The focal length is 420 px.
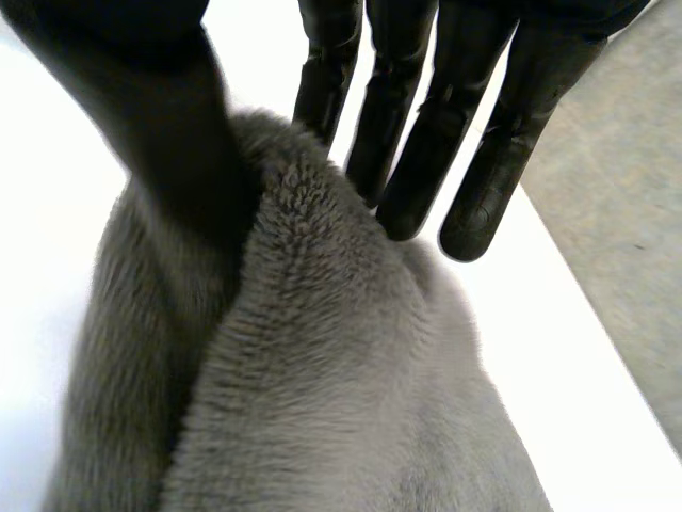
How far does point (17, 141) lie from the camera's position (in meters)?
0.337

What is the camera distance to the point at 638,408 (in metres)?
0.513

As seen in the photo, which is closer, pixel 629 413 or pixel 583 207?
pixel 629 413

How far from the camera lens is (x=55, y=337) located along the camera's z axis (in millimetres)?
274

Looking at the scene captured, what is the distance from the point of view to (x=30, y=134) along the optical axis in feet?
1.134

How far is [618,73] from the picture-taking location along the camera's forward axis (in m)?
0.717

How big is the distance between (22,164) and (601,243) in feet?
2.444

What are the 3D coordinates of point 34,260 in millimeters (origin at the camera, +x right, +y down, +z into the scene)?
(-214, 6, 294)

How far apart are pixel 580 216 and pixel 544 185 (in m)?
0.098

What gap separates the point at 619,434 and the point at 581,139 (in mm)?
506

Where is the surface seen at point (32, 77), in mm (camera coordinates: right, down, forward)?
(-277, -159, 378)

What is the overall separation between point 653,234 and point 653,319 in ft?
0.409

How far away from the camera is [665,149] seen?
2.046 ft

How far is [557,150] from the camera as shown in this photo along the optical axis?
767 millimetres

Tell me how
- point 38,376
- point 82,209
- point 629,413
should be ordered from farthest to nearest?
point 629,413
point 82,209
point 38,376

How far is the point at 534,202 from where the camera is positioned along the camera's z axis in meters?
0.772

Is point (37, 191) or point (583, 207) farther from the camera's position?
point (583, 207)
